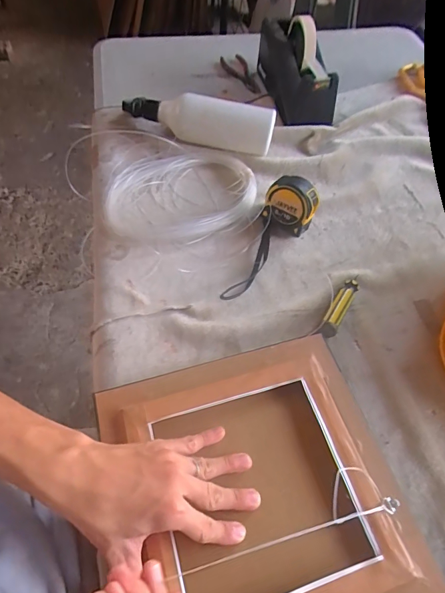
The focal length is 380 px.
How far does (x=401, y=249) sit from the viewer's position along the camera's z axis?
0.516 meters

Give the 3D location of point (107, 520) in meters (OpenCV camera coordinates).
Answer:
(-0.081, 0.158, 0.267)

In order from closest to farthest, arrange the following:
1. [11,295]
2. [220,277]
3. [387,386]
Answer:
[387,386]
[220,277]
[11,295]

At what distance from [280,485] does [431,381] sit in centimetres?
20.2

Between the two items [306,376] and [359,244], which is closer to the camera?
[306,376]

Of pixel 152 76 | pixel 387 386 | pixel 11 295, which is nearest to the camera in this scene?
pixel 387 386

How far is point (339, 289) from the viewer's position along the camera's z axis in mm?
463

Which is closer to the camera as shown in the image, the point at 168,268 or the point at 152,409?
the point at 152,409

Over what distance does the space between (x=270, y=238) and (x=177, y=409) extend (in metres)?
0.250

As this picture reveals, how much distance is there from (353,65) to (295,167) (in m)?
0.332

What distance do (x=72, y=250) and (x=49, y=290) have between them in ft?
0.641

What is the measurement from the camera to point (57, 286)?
1.337 metres

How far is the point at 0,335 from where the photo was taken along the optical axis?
1228 mm

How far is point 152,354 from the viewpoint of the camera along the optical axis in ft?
1.358

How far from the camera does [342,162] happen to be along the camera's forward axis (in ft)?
1.946

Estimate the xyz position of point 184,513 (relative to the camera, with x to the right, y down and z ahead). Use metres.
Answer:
(-0.028, 0.157, 0.275)

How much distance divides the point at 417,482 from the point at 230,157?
0.474 meters

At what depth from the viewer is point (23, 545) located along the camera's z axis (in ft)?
0.975

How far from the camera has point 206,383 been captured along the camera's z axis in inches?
14.94

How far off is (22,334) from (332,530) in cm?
117.5

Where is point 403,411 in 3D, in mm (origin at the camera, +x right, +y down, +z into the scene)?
(188, 120, 394)

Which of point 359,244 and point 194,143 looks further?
point 194,143

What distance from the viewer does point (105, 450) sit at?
0.966 feet
